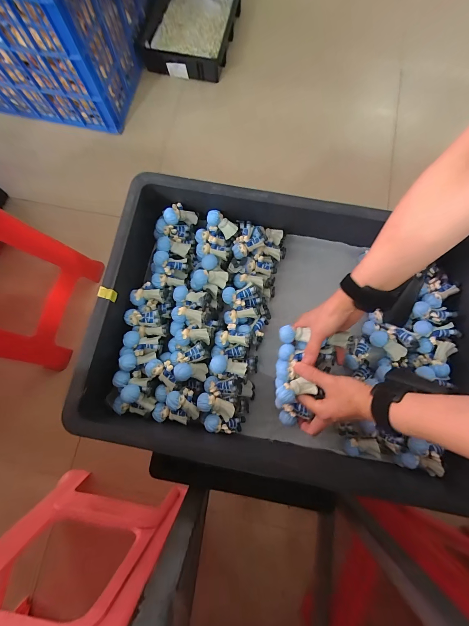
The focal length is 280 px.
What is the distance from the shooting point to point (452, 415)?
0.267 metres

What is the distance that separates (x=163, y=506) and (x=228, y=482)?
11.89 inches

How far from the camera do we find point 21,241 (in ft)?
2.003

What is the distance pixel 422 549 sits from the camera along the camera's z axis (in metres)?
0.501

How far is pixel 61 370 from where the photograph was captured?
806 mm

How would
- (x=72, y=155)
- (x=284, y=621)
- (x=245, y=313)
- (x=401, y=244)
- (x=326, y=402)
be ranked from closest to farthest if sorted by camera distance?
(x=401, y=244) → (x=326, y=402) → (x=245, y=313) → (x=284, y=621) → (x=72, y=155)

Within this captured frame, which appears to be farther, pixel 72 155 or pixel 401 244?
pixel 72 155

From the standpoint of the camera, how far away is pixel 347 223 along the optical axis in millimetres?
458

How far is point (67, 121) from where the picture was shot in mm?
1019

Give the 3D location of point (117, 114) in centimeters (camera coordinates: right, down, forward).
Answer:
(-40.6, -68.9, 97.7)

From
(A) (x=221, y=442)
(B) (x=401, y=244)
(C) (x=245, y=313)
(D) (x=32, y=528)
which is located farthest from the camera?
(D) (x=32, y=528)

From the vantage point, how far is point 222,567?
2.484ft

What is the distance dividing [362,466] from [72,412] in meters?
0.427

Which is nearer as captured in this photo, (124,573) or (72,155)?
(124,573)

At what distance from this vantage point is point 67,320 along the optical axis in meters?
0.890

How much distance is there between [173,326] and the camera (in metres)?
0.467

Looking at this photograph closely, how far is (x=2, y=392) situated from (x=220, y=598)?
811mm

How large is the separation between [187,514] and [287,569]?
62.7 cm

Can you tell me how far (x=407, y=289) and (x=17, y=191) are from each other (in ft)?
4.037

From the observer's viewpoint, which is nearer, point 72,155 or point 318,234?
point 318,234

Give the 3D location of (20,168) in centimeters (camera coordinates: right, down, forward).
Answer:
(-77.7, -52.5, 102.1)

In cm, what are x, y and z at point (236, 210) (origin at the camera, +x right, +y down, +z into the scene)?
(0.4, -17.5, 48.2)

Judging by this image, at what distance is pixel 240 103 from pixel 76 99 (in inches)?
21.83
